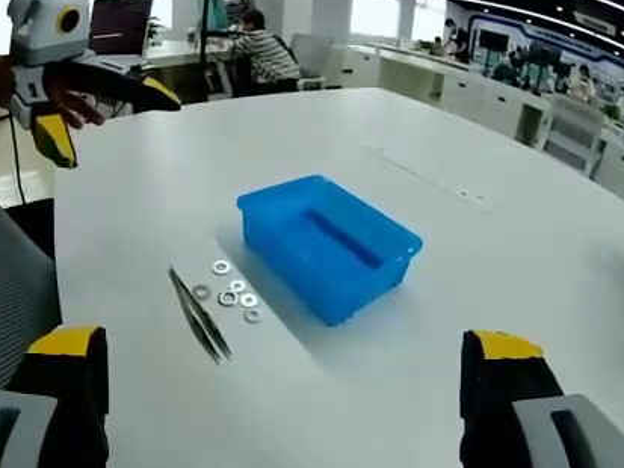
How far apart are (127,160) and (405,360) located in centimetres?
52.6

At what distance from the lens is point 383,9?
4.50m

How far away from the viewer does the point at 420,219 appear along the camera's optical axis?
440mm

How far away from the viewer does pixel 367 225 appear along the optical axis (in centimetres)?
35.5

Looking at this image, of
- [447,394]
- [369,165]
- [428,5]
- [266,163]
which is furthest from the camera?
[428,5]

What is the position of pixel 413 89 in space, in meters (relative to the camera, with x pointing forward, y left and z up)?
(3.257, -1.192, 1.612)

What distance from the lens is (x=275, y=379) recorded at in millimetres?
231

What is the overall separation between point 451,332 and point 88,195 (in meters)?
0.50

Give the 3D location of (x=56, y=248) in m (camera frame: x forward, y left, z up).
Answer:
(0.293, 0.303, -0.029)

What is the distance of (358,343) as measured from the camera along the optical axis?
268 mm

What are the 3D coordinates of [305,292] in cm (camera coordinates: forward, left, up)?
(28.7, 0.5, -5.3)

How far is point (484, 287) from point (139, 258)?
391mm

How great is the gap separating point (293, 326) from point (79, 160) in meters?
0.51

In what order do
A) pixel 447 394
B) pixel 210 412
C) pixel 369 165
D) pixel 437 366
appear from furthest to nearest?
pixel 369 165 > pixel 437 366 > pixel 447 394 > pixel 210 412

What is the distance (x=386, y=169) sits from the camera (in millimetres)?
560

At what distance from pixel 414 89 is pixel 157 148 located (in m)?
3.45

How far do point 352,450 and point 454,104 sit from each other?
109.94 inches

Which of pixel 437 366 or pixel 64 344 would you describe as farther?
pixel 437 366

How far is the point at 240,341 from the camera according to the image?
0.26 metres

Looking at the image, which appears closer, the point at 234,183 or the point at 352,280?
the point at 352,280

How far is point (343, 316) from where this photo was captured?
0.27 m

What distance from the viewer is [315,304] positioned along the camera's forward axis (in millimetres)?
282

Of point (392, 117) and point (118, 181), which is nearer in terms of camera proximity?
point (118, 181)
